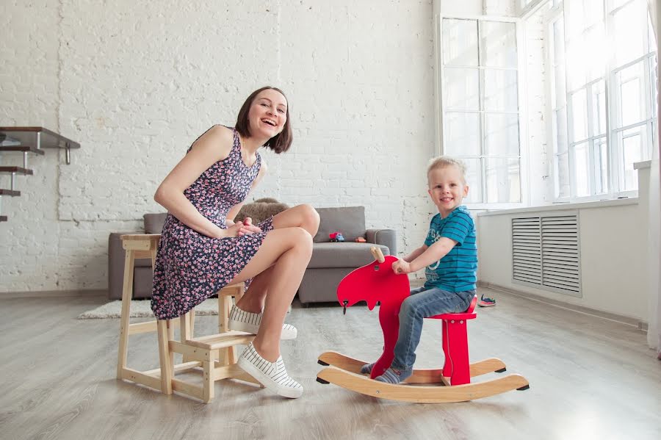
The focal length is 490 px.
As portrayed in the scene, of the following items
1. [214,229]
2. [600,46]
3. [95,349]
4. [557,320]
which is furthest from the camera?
[600,46]

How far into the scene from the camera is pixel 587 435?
1277 mm

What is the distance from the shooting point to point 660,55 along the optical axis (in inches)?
86.1

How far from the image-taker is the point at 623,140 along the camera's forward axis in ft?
11.0

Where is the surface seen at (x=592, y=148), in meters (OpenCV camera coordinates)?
(1.94, -0.53, 3.67)

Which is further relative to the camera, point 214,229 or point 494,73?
point 494,73

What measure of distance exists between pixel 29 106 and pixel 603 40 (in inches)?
188

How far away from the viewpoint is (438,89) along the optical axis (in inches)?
182

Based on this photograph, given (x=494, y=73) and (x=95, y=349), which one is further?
(x=494, y=73)

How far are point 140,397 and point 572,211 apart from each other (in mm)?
2821

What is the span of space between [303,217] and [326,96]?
3.34m

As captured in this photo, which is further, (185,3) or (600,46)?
(185,3)

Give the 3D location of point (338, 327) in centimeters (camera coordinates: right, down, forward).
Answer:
(4, 63, 286)

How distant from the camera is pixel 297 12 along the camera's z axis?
4809 millimetres

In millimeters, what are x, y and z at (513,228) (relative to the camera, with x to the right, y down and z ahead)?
(1505, 73, 4074)

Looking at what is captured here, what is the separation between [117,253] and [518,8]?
425 centimetres

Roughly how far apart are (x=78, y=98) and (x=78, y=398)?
3.69 meters

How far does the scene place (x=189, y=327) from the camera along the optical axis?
71.0 inches

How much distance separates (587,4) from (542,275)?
211 centimetres

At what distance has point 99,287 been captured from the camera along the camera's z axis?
453 cm

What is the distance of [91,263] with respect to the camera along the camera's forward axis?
178 inches

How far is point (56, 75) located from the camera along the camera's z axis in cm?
452

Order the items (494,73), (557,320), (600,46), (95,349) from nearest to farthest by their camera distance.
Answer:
(95,349) → (557,320) → (600,46) → (494,73)
